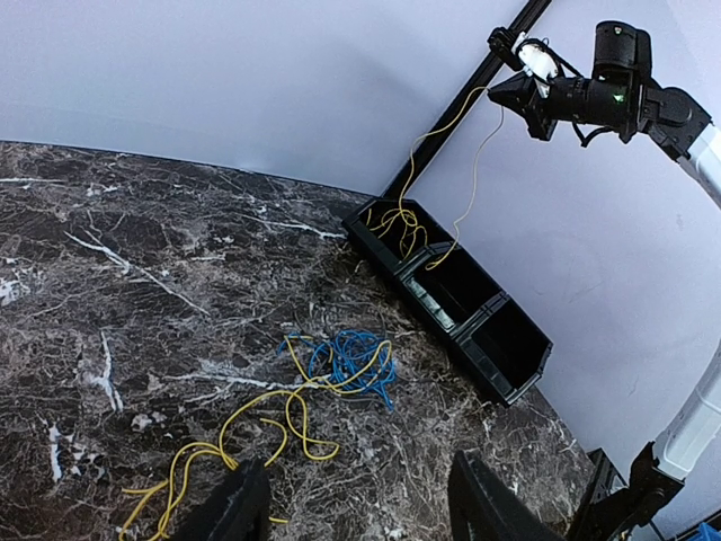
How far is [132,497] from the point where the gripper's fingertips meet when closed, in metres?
0.198

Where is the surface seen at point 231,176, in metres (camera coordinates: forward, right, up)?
(0.561, -0.183, 0.146)

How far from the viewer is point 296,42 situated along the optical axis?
50.3 centimetres

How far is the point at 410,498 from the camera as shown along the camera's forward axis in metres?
0.314

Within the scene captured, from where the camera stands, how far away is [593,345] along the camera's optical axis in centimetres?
61.6

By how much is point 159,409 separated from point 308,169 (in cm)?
56.1

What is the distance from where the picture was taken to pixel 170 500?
0.206 meters

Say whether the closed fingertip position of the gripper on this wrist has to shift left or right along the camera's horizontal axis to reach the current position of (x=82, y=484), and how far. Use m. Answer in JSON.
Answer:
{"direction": "left", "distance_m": 0.173}

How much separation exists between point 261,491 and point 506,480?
0.433 metres

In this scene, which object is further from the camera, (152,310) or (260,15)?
(260,15)

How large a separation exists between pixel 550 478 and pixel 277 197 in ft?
1.925

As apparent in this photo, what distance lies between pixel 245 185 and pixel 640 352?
0.736 metres

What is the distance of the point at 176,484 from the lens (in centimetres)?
21.9

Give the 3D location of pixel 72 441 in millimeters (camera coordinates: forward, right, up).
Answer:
(194, -185, -112)

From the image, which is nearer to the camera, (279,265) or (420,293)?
(279,265)

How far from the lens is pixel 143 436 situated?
0.230 metres

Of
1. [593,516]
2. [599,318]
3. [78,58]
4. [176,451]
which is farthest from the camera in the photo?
[599,318]

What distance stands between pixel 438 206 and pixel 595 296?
395mm

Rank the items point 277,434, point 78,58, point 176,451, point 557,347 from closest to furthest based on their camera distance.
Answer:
1. point 176,451
2. point 277,434
3. point 78,58
4. point 557,347

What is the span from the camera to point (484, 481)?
75 mm

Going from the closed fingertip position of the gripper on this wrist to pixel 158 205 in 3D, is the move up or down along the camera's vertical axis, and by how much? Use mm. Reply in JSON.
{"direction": "up", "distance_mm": 132}

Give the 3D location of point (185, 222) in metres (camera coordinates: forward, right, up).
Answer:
(0.425, -0.195, 0.058)

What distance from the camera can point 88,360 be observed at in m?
0.243

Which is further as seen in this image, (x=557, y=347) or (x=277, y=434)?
(x=557, y=347)

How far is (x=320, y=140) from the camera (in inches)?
26.80

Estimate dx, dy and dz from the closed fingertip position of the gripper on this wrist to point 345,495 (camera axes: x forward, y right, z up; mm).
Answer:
(192, -7, -131)

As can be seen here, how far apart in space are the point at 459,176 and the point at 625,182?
36.1 cm
